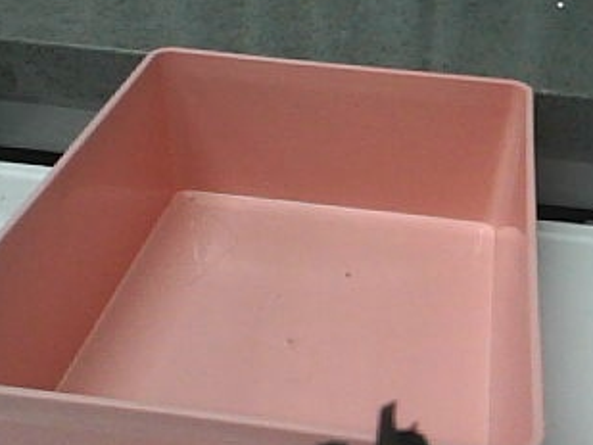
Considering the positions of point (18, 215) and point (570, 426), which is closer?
point (18, 215)

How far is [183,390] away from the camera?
0.48m

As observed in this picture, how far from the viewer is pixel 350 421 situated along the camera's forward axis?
465 mm

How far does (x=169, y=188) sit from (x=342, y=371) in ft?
0.66

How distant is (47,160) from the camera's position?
0.69 m

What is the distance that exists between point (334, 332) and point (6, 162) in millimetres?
303

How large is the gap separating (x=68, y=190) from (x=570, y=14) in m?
0.41

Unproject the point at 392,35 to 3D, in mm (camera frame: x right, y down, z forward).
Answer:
(67, -131, 664)

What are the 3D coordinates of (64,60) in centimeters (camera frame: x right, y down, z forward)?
(-15.1, -10.6, 63.6)

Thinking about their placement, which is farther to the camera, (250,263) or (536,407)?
(250,263)

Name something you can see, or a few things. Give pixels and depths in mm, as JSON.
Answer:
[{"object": "pink bin", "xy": [229, 438], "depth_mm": 334}]

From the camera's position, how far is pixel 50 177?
1.530 feet

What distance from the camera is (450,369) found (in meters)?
0.50

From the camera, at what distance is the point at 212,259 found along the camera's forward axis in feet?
1.91

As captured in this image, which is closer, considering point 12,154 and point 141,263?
point 141,263

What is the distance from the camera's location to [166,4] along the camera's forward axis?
701 mm

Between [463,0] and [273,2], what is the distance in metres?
0.15

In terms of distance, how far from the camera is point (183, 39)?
645mm
